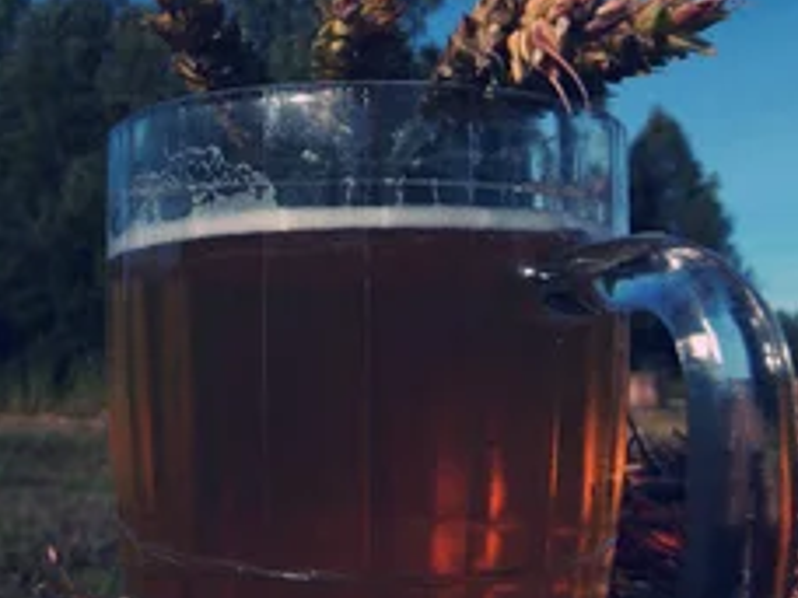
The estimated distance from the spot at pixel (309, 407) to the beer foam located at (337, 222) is 3.5 centimetres.
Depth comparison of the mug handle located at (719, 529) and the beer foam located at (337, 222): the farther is the beer foam.
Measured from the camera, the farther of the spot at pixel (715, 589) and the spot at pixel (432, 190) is the spot at pixel (432, 190).
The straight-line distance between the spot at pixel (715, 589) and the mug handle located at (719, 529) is 0.9 centimetres.
